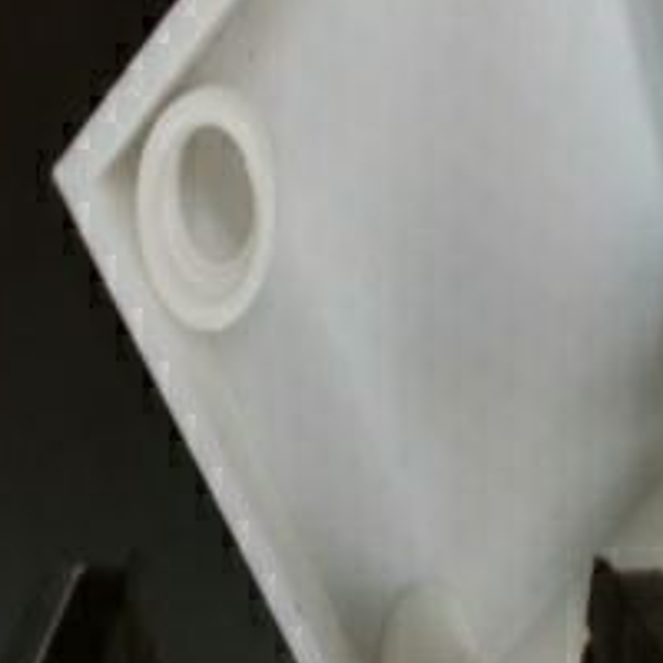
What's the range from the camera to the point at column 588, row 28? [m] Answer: 0.154 metres
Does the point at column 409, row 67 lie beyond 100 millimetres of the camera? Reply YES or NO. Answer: YES
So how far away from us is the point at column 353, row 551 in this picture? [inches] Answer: 7.0 inches
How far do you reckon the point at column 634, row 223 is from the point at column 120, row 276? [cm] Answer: 15.2 centimetres
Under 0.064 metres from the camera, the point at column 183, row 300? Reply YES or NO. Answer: NO
